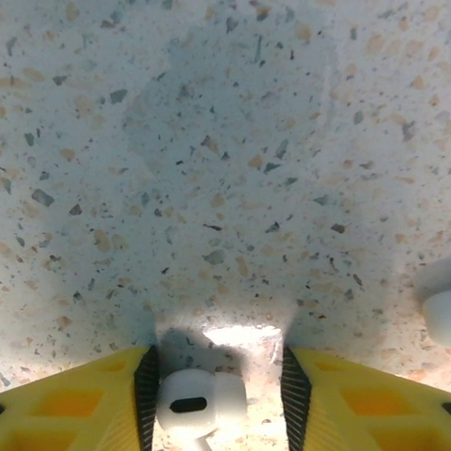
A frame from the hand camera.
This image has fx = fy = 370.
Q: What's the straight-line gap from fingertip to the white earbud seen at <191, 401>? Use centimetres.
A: approximately 1.3 centimetres
